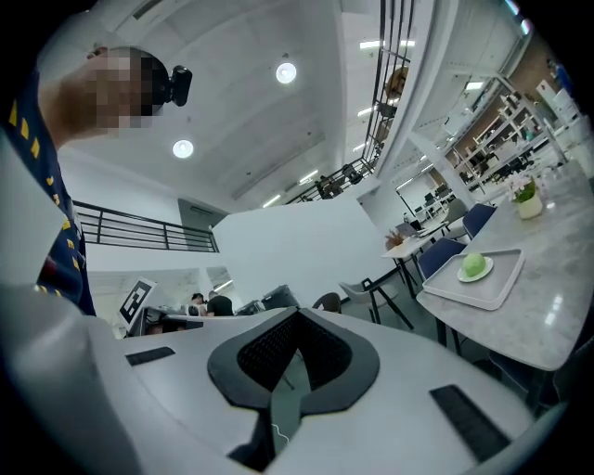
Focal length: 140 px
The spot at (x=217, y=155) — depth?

Depth: 427.6 centimetres.

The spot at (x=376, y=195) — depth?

Depth: 555.3 centimetres.

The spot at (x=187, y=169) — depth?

Depth: 399.1 centimetres.

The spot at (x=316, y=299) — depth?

Depth: 308.9 centimetres.

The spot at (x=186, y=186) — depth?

Depth: 411.4 centimetres.

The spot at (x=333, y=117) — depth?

Depth: 430.1 centimetres.

